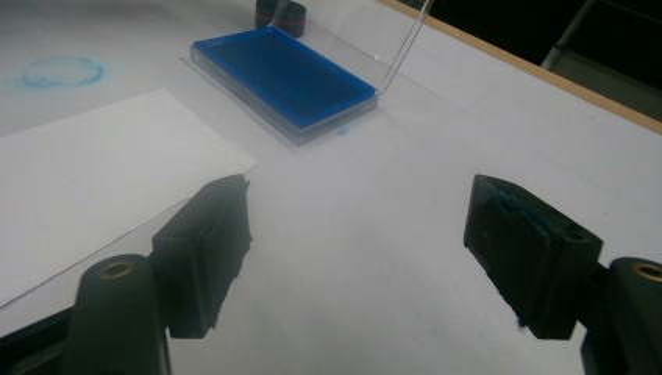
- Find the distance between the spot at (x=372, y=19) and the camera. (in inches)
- I'd estimate 10.9 in.
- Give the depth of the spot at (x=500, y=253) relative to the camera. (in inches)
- Estimated at 3.3 in.
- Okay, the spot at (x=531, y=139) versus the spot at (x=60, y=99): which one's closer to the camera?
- Pretty sure it's the spot at (x=60, y=99).
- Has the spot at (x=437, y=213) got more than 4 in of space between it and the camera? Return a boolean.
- true
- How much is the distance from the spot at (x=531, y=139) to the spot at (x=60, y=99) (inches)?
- It comes to 14.3 in.
